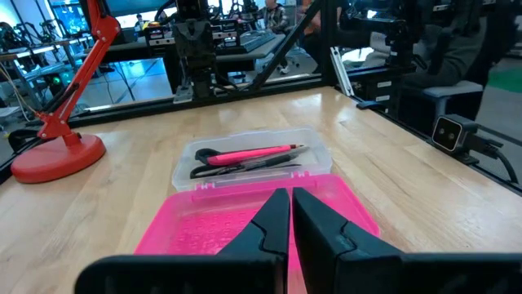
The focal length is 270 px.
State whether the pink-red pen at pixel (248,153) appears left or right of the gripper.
left

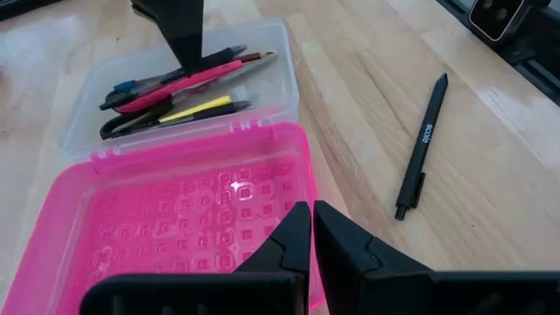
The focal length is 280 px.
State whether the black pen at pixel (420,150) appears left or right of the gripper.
right

